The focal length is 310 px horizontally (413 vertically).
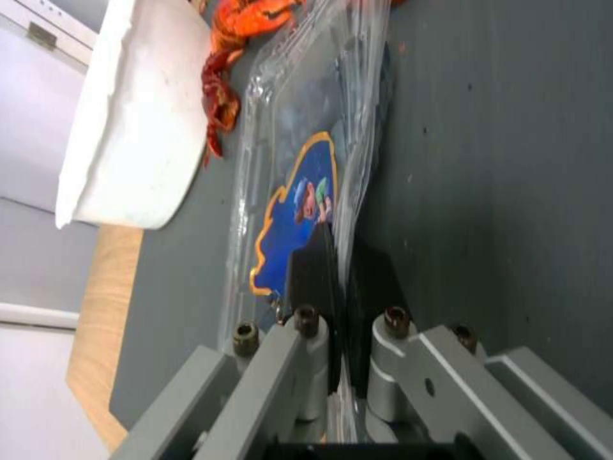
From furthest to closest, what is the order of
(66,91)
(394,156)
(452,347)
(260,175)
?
(66,91), (260,175), (394,156), (452,347)

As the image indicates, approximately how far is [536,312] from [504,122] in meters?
0.053

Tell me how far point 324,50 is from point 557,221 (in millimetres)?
120

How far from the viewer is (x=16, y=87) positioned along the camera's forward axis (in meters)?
0.628

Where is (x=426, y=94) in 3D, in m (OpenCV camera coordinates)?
(0.055, -0.048, 0.141)

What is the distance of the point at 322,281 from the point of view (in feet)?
0.345

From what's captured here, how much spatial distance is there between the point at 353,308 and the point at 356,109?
69 mm

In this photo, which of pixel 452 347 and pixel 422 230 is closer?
pixel 452 347

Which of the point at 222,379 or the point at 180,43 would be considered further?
the point at 180,43

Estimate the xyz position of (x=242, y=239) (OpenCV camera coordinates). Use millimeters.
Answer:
(-46, 3, 221)

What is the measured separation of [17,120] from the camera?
27.15 inches

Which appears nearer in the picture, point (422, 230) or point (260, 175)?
point (422, 230)

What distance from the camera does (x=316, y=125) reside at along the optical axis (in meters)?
0.159

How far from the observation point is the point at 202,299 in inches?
9.99

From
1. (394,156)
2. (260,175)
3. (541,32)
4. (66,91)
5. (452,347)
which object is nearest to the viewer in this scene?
(452,347)

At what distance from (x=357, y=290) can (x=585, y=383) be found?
0.219 feet

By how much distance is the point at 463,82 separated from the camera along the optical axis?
130mm

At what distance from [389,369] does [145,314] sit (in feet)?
1.065

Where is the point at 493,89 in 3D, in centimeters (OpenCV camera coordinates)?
(7.3, -4.3, 12.0)

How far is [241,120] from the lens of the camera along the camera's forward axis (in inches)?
10.21

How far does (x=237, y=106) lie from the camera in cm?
26.5

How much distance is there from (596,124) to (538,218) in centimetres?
2.7

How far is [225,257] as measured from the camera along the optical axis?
23.9 cm
